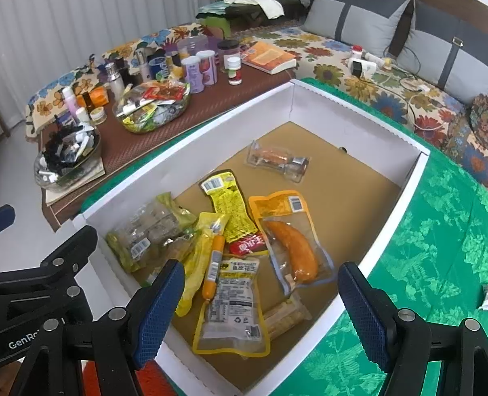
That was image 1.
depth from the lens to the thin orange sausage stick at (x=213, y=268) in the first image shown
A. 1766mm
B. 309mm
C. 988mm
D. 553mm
B
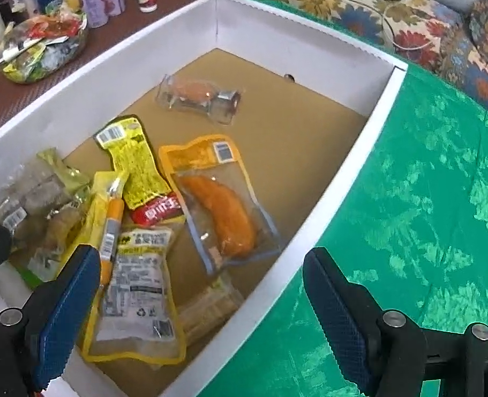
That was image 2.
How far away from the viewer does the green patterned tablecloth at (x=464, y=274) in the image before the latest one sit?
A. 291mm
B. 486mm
A
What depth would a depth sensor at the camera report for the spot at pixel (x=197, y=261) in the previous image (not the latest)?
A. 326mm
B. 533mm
A
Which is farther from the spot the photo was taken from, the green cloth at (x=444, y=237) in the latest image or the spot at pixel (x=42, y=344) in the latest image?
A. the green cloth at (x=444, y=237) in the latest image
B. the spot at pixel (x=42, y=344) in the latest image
A
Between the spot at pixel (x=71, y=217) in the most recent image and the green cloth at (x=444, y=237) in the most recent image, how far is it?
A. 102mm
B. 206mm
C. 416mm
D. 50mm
C
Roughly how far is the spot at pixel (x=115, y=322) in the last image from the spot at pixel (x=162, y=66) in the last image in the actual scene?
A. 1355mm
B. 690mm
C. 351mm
C
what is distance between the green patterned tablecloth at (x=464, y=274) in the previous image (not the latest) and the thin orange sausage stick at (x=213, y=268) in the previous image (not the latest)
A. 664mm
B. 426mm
B
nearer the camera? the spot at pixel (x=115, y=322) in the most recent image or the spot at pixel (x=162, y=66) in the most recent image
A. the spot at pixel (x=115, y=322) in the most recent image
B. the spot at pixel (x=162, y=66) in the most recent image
A
